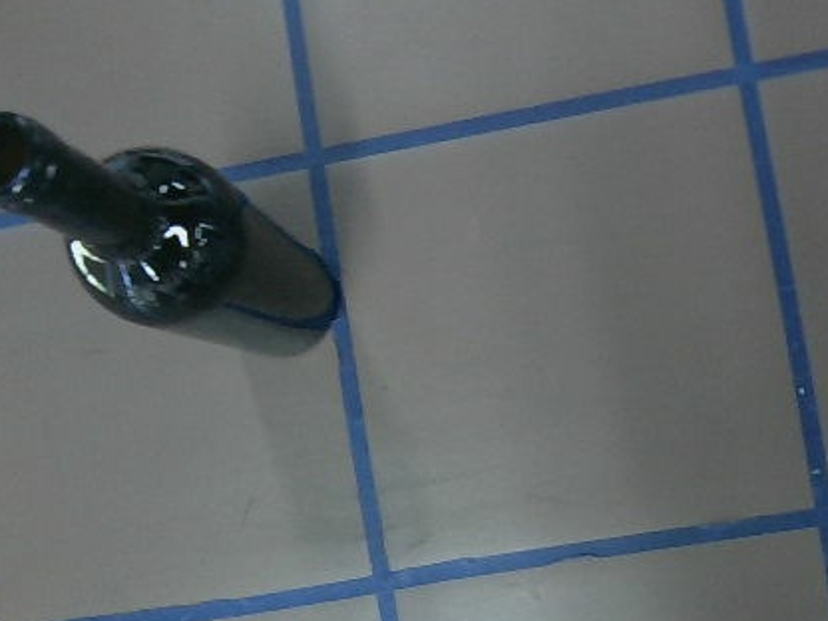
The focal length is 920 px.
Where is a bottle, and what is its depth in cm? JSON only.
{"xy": [172, 249], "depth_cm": 34.3}
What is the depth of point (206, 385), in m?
0.519
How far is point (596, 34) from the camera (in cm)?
50.0
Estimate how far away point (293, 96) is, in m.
0.517
